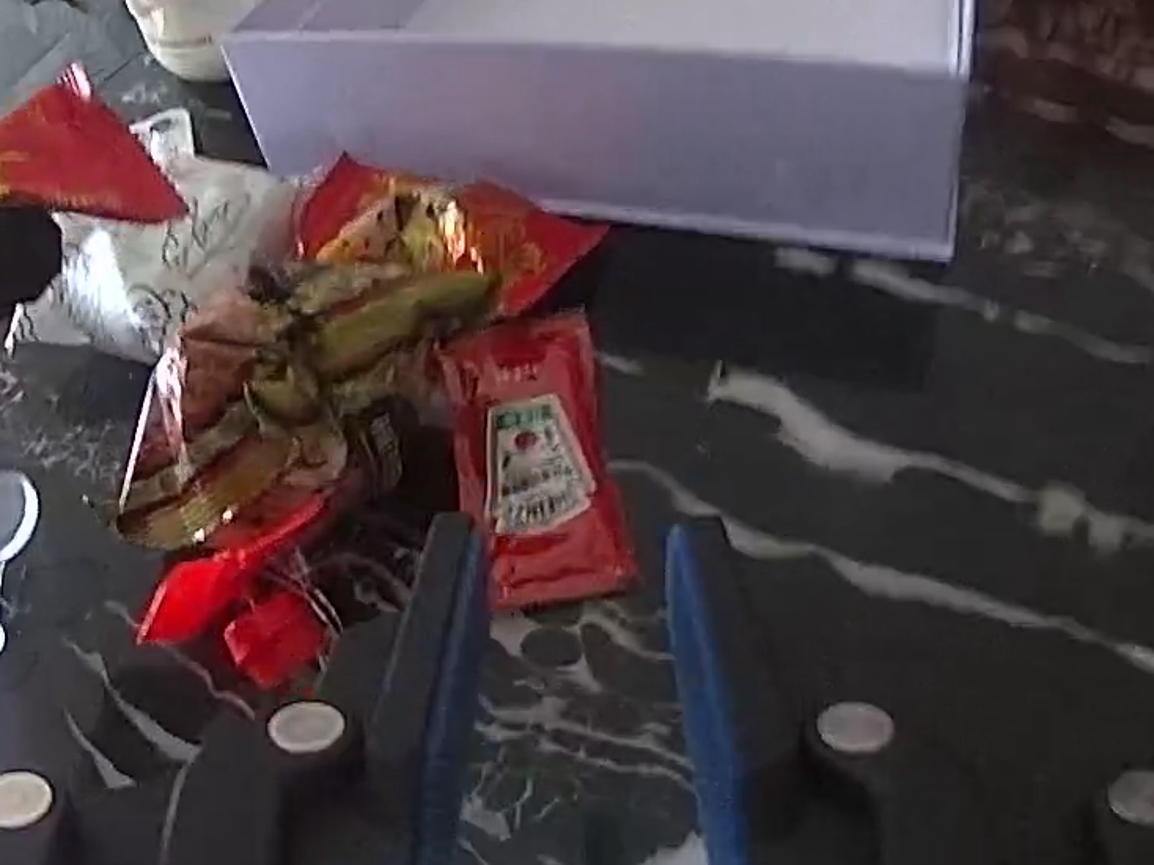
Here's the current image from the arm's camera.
The distance from the camera to the white pastry packet at pixel (131,285) is 23.5 centimetres.
The real width of the red packet at pixel (524,384) is roughly 3.4 centimetres.
The distance between the lens and the red packet at pixel (524,384) is 23.3 centimetres.
